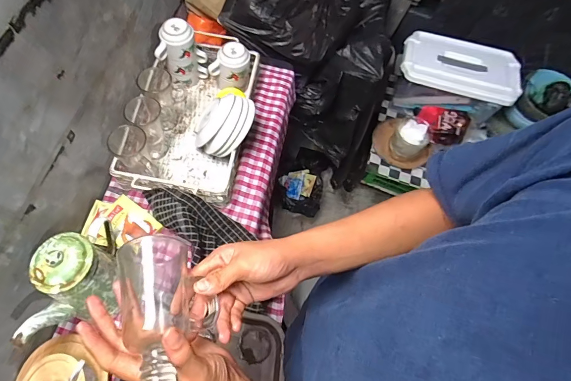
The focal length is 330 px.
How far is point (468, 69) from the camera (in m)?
1.19
